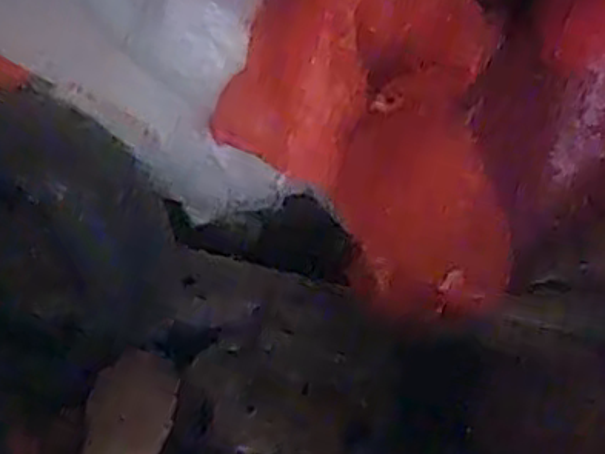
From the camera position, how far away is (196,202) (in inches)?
64.74

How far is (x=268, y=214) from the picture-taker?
1.595m

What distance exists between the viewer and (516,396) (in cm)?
149.4

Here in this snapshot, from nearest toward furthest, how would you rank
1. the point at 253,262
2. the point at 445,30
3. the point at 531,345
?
the point at 445,30, the point at 531,345, the point at 253,262

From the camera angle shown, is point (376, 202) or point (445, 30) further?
point (376, 202)

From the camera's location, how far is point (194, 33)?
1.575 m

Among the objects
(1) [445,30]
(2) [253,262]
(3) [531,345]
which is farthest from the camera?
(2) [253,262]

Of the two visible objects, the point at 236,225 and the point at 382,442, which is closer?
the point at 382,442

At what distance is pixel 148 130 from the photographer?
165.4cm

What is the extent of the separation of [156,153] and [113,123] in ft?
0.298

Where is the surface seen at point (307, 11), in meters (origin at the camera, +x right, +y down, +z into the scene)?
(0.008, -0.332, 1.505)

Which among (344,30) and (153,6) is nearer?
(344,30)

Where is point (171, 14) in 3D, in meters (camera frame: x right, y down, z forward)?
(-0.211, -0.344, 1.595)

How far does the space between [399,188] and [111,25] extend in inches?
22.50

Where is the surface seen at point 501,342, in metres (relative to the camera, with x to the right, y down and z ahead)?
(0.309, 0.180, 1.483)

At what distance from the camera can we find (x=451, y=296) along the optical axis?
4.661 feet

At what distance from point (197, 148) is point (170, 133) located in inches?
2.20

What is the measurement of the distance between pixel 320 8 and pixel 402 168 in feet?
0.891

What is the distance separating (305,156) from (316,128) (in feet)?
0.161

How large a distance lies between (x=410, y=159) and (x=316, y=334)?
325 millimetres

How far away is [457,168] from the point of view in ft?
4.545

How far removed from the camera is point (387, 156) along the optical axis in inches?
57.15

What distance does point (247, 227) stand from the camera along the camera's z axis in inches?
63.40
